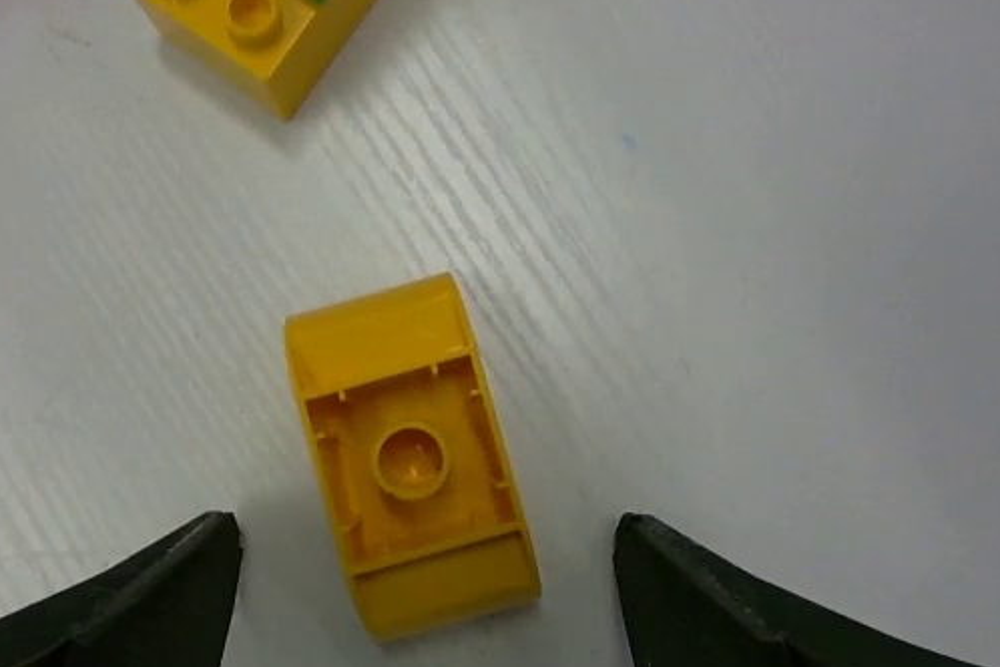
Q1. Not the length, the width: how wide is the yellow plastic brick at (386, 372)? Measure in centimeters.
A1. Around 3.0 cm

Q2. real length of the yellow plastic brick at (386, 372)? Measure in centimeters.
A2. Around 5.7 cm

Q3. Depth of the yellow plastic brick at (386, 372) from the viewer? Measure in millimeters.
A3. Around 129 mm

